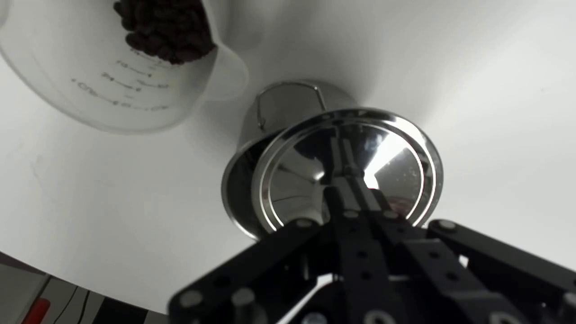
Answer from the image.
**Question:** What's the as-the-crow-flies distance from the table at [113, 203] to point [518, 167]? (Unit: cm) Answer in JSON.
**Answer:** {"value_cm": 34.5}

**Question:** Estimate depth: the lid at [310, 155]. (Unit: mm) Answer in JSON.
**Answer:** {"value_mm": 184}

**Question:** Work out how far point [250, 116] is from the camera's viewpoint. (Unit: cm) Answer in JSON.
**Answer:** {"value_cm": 23.9}

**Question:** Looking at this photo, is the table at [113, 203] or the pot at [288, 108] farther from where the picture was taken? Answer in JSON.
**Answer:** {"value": "table"}

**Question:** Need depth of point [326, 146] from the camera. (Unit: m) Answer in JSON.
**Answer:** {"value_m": 0.180}

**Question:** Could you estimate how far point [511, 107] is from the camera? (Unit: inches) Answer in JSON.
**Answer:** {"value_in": 9.2}

